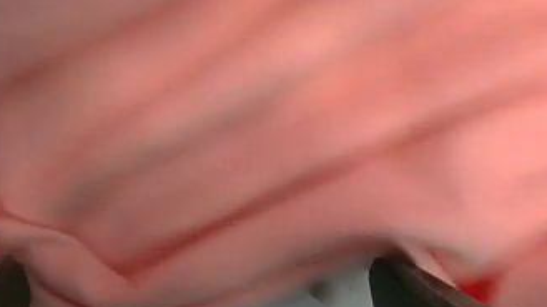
Measured left/right from the fingertips, the cloth near [183, 47] sits 0.3 cm left.
The remaining forward travel before the fingers are even with the cloth near [183, 47] is 3.3 cm.
